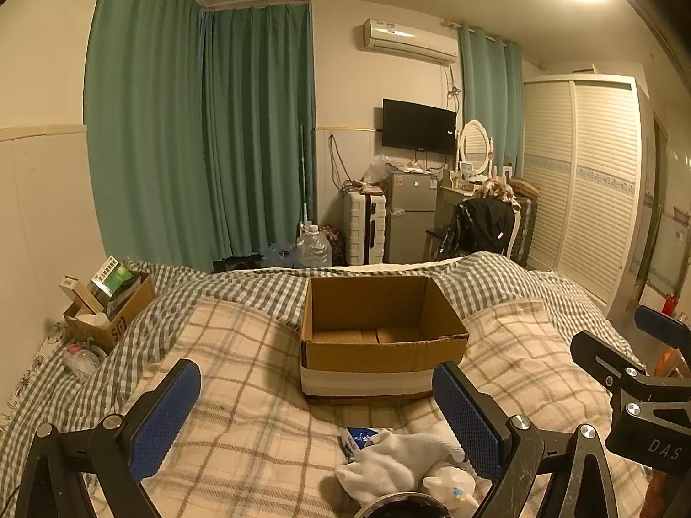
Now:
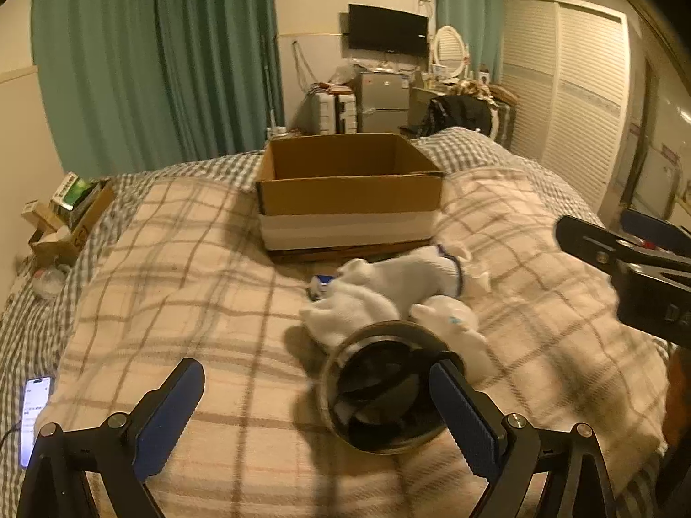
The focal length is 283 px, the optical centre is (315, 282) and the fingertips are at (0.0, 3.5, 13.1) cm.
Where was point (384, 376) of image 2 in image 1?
out of view
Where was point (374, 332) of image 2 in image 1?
[394, 497]
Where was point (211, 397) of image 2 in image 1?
out of view
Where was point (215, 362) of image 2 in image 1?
[264, 506]
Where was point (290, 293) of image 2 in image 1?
[325, 443]
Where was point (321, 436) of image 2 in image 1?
out of view
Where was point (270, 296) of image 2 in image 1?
[308, 447]
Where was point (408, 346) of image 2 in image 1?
[418, 503]
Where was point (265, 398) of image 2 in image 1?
out of view
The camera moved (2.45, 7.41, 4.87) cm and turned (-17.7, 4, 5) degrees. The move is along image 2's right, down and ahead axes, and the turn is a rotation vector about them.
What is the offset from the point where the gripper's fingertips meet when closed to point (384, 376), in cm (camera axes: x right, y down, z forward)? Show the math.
In image 1: out of view, so can't triangulate
Depth ≈ 12.8 cm
Right of the camera ≈ 3.3 cm
Down from the camera ≈ 4.6 cm
Offset = (right, down, depth) - fingertips = (3.3, 4.6, 12.8) - (0.0, 3.5, 13.1) = (3.3, 1.1, -0.3) cm
Between the fingers? maybe
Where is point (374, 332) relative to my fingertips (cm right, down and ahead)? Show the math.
In image 1: (394, 497)
Lens distortion: too large to triangulate
Depth ≈ 13.3 cm
Right of the camera = (x - centre x) × depth / focal length = (374 - 315) × 13.3 / 283 = 2.8 cm
Down from the camera = (y - centre y) × depth / focal length = (332 - 282) × 13.3 / 283 = 2.3 cm
Offset = (right, down, depth) - fingertips = (2.8, 2.3, 13.3) - (0.0, 3.5, 13.1) = (2.8, -1.2, 0.2) cm
Between the fingers? maybe
